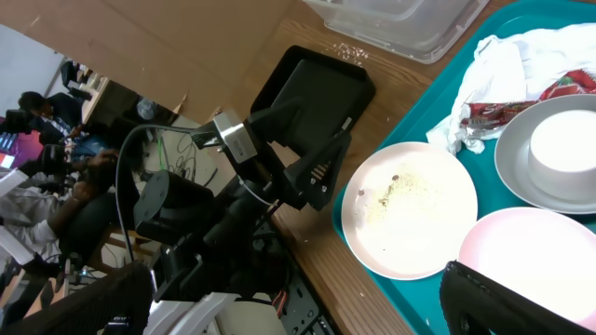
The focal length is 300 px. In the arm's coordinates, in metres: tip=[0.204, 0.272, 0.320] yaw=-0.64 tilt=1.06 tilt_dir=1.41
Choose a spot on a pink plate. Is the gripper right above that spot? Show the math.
Pink plate: at (528, 247)
Spot straight below the gripper: (489, 303)
Gap right in the image ≈ 0.049 m
Gap up in the image ≈ 0.053 m
Image right, in the arm's axes = (cos(yaw), sin(yaw)) = (cos(-0.64), sin(-0.64)) = (0.802, -0.597)
Image up, in the arm's axes = (-sin(yaw), cos(yaw)) = (0.597, 0.802)
Move = gap right × image right + gap up × image up = 0.049 × (0.802, -0.597) + 0.053 × (0.597, 0.802) = (0.071, 0.013) m
Goal = tip + move = (0.204, 0.272) + (0.071, 0.013) = (0.275, 0.285) m
Distance to move = √(0.071² + 0.013²) = 0.072 m
Lined up (within 0.02 m)? 0.072 ≥ 0.02, so no
